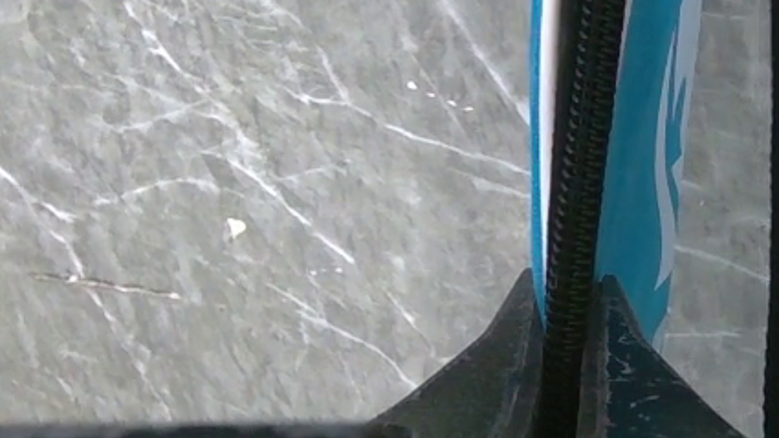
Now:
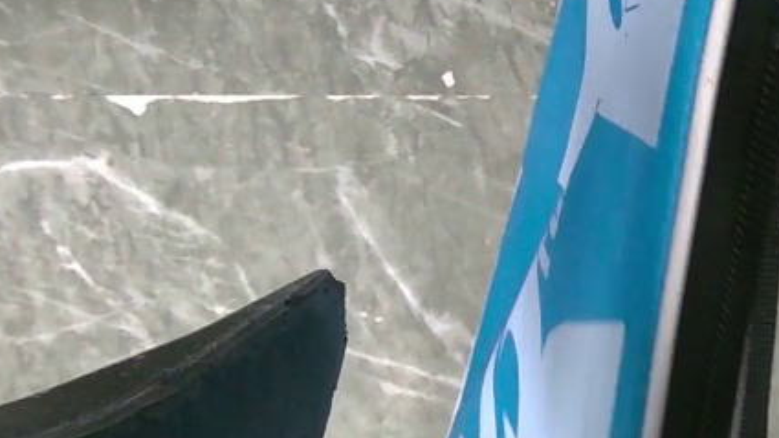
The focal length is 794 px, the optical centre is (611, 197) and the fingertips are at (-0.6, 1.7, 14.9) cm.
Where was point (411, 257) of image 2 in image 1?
[501, 38]
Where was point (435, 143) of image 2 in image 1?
out of view
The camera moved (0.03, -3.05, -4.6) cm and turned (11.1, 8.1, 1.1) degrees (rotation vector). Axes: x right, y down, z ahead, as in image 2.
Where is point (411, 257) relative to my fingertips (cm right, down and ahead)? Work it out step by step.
In image 1: (501, 38)
Lens distortion: small
Corrected for the turn = (501, 38) rotated by (-11.1, -8.1, -1.1) degrees = (385, 195)
Shift in y = 195 - 257 = -62 px
Pixels from centre = 195 - 197 = -2 px
Depth = (focal length * move down - pixels from centre * move ahead) / shift = (794 * (-3.05) - (-2) * (-4.6)) / (-62) = (-2421.7 - 9.2) / (-62) = -2430.9 / (-62) = 39.2 cm
Right of the camera = (x - centre x) * depth / focal length = (411 - 611) * 39.2 / 794 = -9.9 cm
Down from the camera = (y - centre y) * depth / focal length = (257 - 197) * 39.2 / 794 = 3.0 cm
From the fingertips = (right, down, depth) - fingertips = (-9.9, 3.0, 39.2) - (-0.6, 1.7, 14.9) = (-9.3, 1.3, 24.3) cm
Between the fingers? no
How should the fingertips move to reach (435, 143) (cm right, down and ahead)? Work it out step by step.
In image 1: out of view, so can't triangulate
Estimated depth: about 38.2 cm
Right of the camera = (x - centre x) * depth / focal length = (435 - 611) * 38.2 / 794 = -8.5 cm
Down from the camera = (y - centre y) * depth / focal length = (143 - 197) * 38.2 / 794 = -2.6 cm
From the fingertips = (right, down, depth) - fingertips = (-8.5, -2.6, 38.2) - (-0.6, 1.7, 14.9) = (-7.9, -4.3, 23.3) cm
Between the fingers? no
